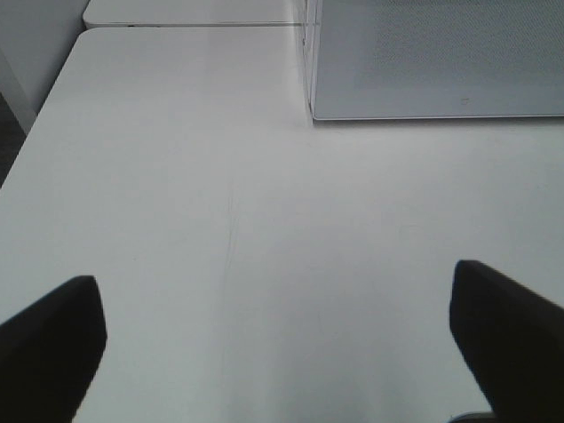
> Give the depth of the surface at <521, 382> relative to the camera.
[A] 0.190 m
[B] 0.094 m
[B] 0.094 m
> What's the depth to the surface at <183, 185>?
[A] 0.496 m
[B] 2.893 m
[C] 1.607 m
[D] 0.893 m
[A] 0.496 m
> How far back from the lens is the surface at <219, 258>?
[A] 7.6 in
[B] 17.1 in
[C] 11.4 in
[B] 17.1 in
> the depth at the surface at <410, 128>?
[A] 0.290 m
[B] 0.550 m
[B] 0.550 m
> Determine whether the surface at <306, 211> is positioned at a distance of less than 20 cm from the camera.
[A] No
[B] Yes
[A] No
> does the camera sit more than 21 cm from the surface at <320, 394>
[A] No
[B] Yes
[B] Yes
